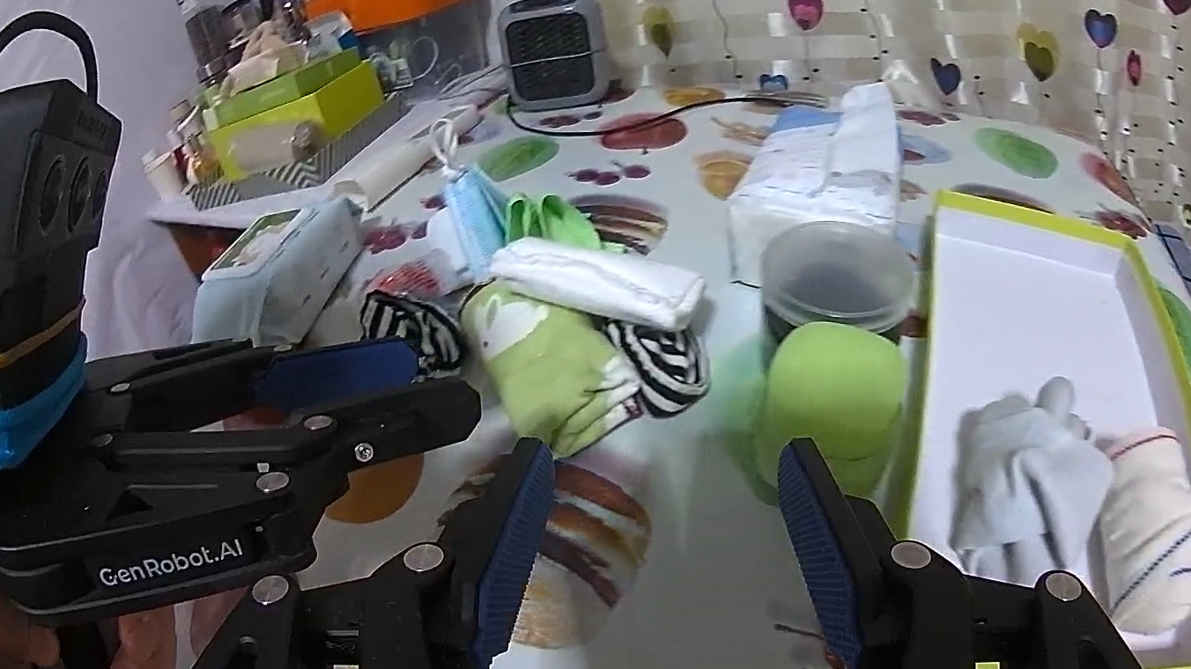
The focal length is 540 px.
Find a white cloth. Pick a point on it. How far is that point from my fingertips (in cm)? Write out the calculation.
Where the fingertips would meet: pixel (665, 464), depth ≈ 12.9 cm
White cloth: pixel (617, 286), depth ≈ 23.3 cm
Ahead = object depth − fingertip depth = 23.3 − 12.9 = 10.4 cm
Right of the fingertips ≈ -1.9 cm
Down from the fingertips ≈ -4.9 cm
Total distance = √(ahead² + right² + down²) = √(10.4² + (-1.9)² + (-4.9)²) = 11.7 cm
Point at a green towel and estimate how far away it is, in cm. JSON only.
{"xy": [564, 382], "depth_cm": 23.2}
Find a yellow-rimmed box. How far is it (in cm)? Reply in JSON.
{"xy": [1033, 298], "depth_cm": 27.3}
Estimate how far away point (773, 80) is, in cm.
63.9
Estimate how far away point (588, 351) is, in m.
0.243
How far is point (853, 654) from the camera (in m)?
0.065
